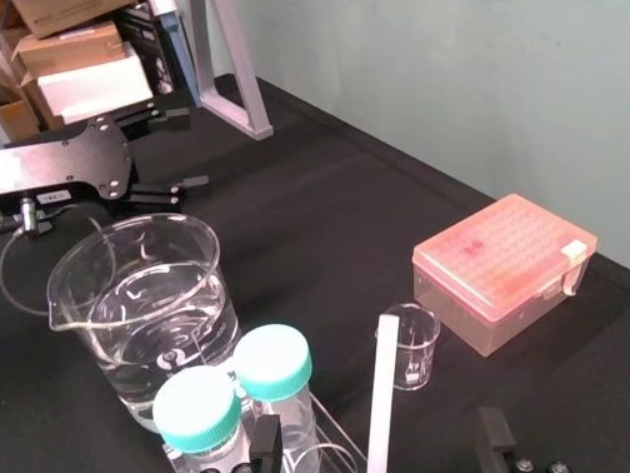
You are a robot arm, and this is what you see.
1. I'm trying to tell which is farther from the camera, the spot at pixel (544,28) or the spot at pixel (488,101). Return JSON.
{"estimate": "spot at pixel (488,101)"}
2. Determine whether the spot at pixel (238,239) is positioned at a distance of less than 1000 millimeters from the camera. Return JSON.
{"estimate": true}
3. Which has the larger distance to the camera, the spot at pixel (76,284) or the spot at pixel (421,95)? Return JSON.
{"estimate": "spot at pixel (421,95)"}
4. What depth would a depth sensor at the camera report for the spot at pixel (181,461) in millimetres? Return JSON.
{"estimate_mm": 238}
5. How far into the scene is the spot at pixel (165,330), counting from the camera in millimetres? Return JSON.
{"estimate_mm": 263}
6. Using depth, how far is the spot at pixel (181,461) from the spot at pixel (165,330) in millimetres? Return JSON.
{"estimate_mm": 65}
